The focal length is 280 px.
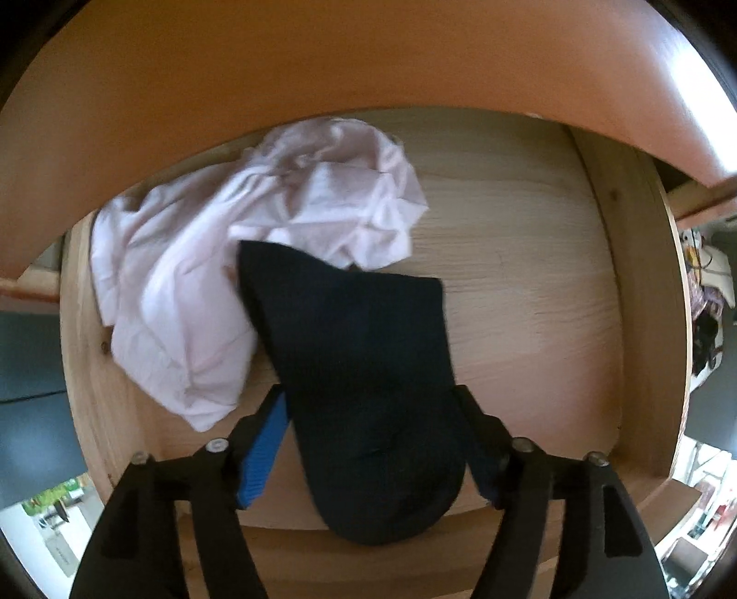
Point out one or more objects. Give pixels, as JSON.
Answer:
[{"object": "dark garment", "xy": [364, 350]}, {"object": "drawer", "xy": [530, 231]}]

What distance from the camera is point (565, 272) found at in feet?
0.56

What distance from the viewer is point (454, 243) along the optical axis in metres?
0.17

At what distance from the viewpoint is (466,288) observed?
0.17 meters

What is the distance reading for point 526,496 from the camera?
4.7cm
